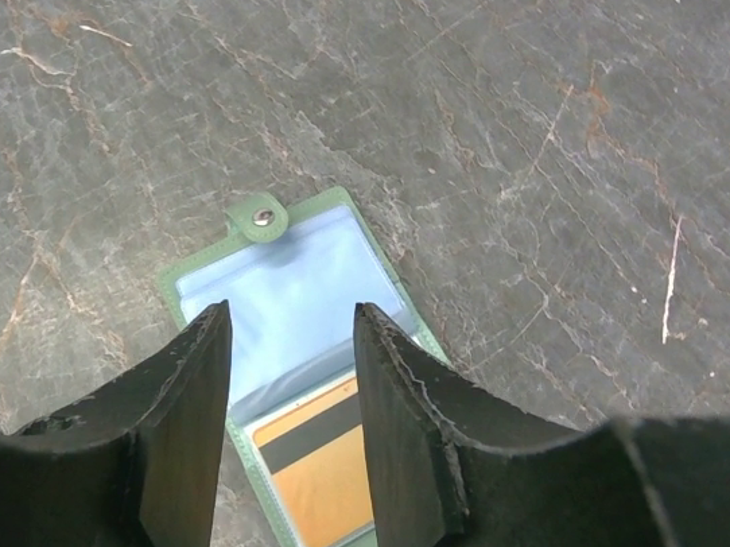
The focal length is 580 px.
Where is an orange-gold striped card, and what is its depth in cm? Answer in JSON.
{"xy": [310, 435], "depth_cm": 25.4}
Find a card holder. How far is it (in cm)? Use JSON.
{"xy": [298, 266], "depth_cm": 27.9}
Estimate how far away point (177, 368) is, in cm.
9.8
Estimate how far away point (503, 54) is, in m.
0.327
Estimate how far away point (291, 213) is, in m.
0.294
